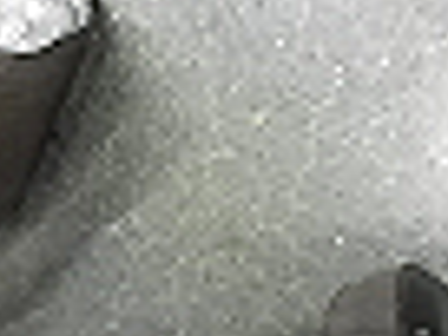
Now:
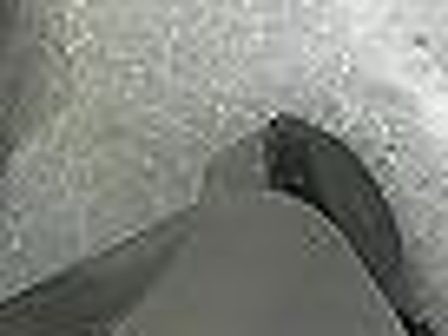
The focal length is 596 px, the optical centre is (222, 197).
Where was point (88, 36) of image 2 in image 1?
[226, 150]
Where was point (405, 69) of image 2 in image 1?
out of view
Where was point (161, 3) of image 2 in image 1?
[301, 135]
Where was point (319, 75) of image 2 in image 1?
[445, 229]
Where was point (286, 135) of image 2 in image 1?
[415, 285]
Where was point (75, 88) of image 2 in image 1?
[202, 195]
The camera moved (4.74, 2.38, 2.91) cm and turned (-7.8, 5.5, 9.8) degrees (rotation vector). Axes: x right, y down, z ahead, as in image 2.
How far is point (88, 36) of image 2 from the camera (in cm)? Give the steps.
Same point in image 1: (226, 150)
Lens distortion: small
Corrected for the turn = (226, 150) rotated by (7.8, -5.5, -9.8) degrees = (153, 72)
Disparity in x = 153 − 88 = 65 px
Pixels from centre = 153 − 222 = -69 px
Depth = (focal length × move right − pixels from centre × move ahead) / disparity = (596 × 4.74 − (-69) × 2.91) / 65 = (2825.04 − (-200.79)) / 65 = 3025.83 / 65 = 46.6 cm
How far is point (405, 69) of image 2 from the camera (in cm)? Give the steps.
Same point in image 1: out of view, so can't triangulate
Depth ≈ 37.9 cm
